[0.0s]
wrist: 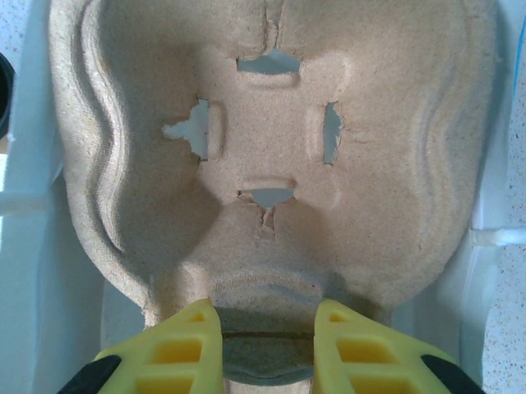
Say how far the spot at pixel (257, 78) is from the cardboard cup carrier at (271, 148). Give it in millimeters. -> Roughly 24mm.
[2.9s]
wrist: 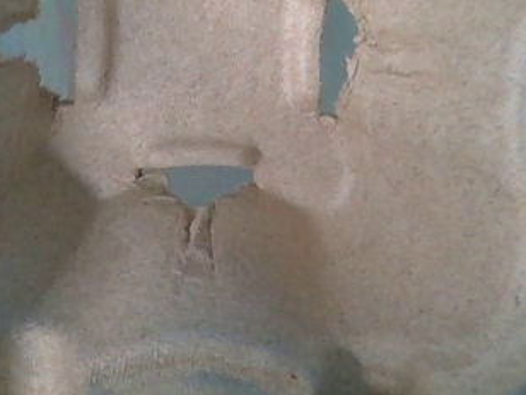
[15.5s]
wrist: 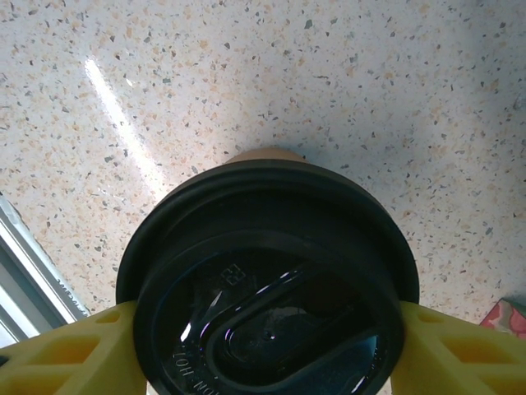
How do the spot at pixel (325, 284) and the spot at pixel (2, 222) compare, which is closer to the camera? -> The spot at pixel (325, 284).
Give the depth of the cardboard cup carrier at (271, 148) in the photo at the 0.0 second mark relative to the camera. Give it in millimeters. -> Roughly 113mm.
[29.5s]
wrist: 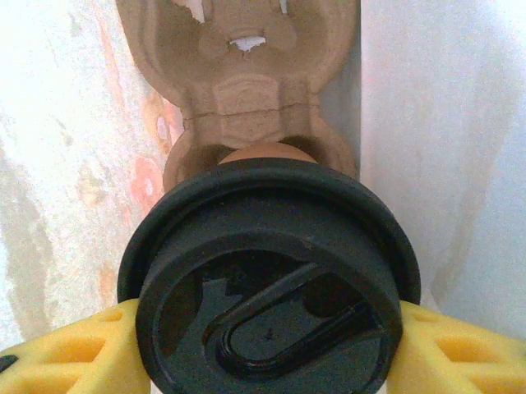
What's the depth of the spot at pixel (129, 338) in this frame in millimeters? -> Roughly 74mm.
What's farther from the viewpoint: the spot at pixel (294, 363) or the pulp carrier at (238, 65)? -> The pulp carrier at (238, 65).
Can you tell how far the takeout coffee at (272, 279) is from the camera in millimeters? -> Roughly 75mm.
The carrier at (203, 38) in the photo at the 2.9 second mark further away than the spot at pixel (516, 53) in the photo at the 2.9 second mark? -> Yes.
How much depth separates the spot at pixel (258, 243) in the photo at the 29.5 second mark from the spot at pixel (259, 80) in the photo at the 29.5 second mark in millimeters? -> Roughly 78mm.
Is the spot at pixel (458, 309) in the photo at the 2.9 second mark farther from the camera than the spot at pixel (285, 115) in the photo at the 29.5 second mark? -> No.
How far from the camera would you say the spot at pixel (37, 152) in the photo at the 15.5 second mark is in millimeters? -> Roughly 174mm.
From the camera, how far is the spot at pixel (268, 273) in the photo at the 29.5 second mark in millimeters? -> Roughly 74mm.
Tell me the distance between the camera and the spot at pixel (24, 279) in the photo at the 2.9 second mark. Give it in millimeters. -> Roughly 96mm.
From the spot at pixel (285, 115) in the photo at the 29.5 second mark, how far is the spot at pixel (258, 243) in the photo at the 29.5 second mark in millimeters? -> Roughly 100mm.
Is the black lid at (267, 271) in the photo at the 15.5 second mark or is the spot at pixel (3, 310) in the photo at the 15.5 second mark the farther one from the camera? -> The spot at pixel (3, 310) in the photo at the 15.5 second mark.
